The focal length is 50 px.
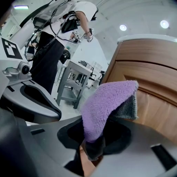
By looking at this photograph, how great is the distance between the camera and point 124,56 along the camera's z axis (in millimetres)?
88

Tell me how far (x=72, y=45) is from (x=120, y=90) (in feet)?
16.778

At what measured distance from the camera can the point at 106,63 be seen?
4.377 m

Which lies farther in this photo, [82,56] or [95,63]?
[95,63]

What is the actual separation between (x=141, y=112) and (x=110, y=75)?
0.097m

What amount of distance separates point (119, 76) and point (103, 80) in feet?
0.128

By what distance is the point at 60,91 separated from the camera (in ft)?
2.507

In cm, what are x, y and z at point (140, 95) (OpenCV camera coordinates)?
(8.3, 1.2, 5.8)

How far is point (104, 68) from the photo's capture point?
174.55 inches

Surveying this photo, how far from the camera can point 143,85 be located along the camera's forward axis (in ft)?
0.180

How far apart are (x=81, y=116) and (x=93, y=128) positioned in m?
0.030

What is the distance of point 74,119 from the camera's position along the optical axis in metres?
0.076

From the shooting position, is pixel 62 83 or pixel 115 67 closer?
pixel 115 67

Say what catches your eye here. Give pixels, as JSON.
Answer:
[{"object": "grey underside", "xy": [128, 107]}]

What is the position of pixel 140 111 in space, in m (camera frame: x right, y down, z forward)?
(0.079, 0.037, 0.052)

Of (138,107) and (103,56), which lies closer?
(138,107)

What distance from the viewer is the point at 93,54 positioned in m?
3.319

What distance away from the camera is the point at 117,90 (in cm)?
5.6
